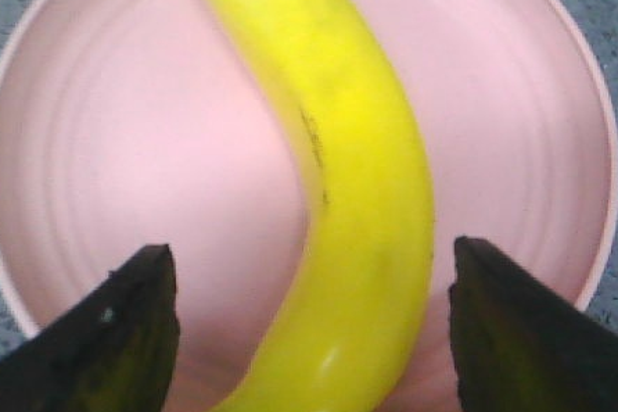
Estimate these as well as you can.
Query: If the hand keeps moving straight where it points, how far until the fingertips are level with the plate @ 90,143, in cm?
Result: 11.8 cm.
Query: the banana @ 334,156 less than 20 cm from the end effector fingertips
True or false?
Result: True.
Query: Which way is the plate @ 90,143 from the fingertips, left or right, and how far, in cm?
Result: Left by 7.3 cm.
